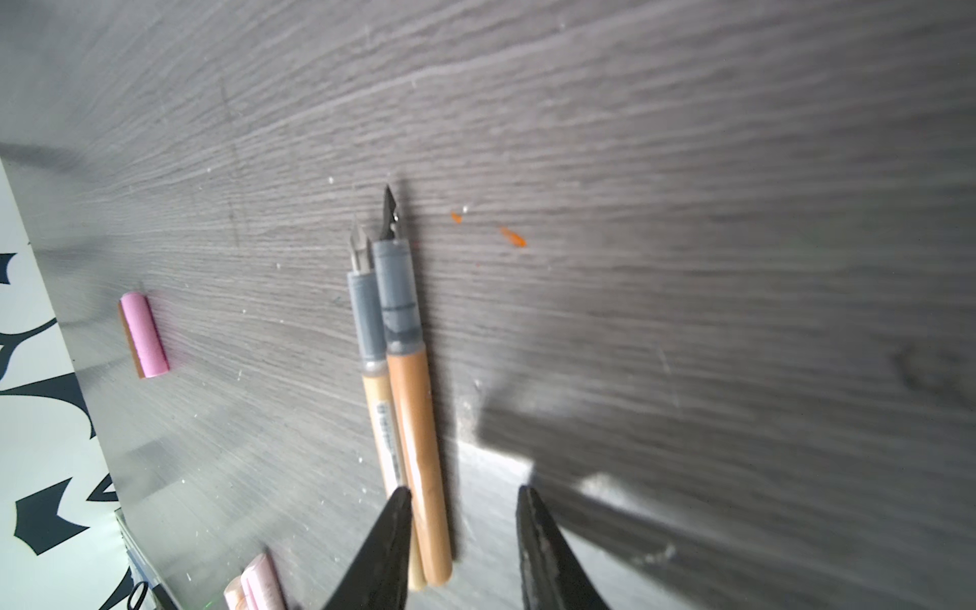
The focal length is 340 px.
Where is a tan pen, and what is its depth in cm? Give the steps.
Position in the image: (391, 250)
Edge pixels: (392, 388), (430, 383)
Size in the image = √((430 - 392)² + (388 - 383)²) = 38 px
Actual size ≈ 1.1 cm
Depth = focal length × actual size / size in the image = 340 × 1.1 / 38 = 9.8 cm
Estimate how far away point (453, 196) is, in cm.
8.9
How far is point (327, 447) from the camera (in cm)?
15.3
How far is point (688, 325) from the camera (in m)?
0.067
